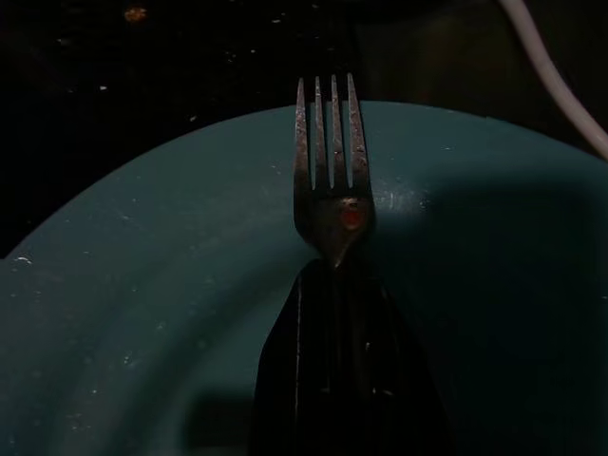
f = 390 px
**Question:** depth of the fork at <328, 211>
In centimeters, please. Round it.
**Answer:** 10 cm

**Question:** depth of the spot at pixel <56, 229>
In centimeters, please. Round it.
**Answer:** 11 cm

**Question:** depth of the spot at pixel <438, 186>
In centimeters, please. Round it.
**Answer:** 11 cm

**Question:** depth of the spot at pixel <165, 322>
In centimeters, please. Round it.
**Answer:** 10 cm

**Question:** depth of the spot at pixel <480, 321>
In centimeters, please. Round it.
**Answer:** 10 cm

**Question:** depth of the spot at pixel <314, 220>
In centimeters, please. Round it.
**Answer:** 10 cm

